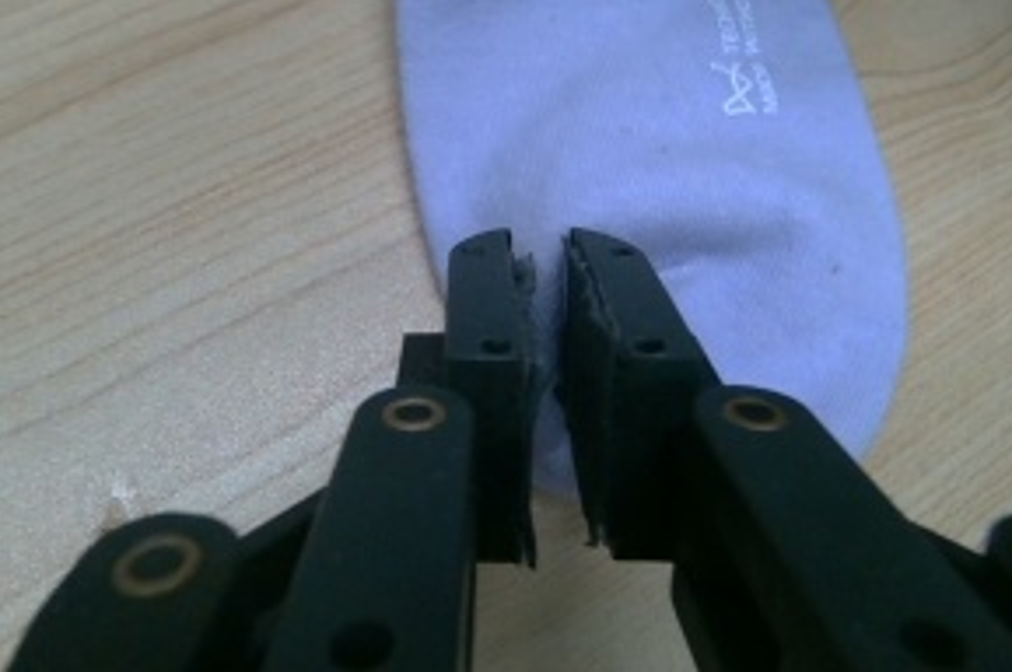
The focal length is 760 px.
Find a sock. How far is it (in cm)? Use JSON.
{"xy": [635, 103], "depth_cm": 11.5}
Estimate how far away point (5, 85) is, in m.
0.13
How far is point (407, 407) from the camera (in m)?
0.07
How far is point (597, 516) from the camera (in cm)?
8.0
